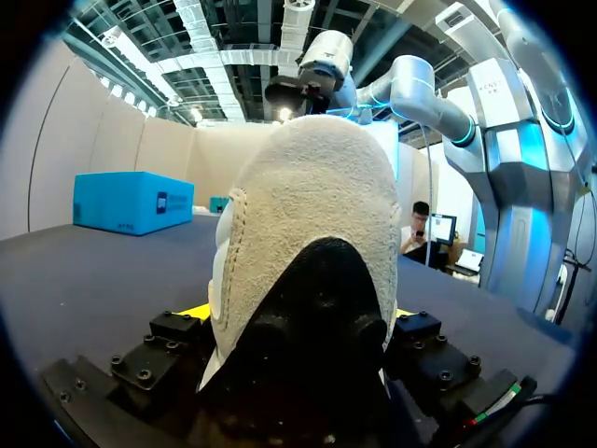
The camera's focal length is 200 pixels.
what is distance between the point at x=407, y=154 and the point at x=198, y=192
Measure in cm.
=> 287
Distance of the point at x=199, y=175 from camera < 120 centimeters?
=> No.
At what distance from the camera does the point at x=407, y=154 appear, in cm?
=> 220
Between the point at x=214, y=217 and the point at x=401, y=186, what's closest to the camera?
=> point at x=214, y=217
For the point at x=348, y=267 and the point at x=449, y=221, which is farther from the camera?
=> point at x=449, y=221
